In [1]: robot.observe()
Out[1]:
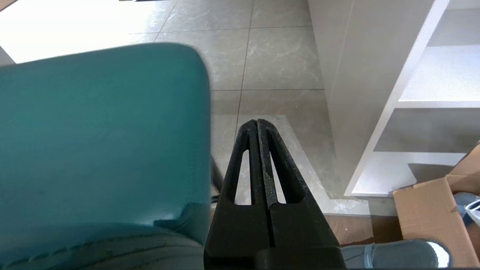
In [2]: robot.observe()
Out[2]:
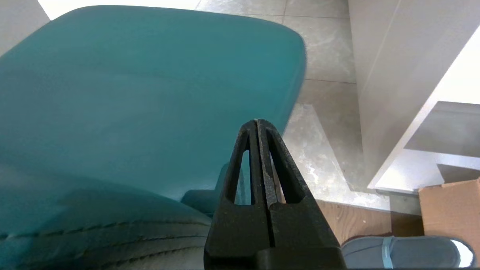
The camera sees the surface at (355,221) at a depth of 77 cm.
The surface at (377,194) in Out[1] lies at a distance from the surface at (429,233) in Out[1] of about 15 cm.
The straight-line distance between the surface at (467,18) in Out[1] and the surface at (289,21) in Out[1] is 108 cm.
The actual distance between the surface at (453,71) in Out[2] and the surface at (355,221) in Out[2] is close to 50 cm.
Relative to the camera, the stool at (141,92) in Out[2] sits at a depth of 27 cm.
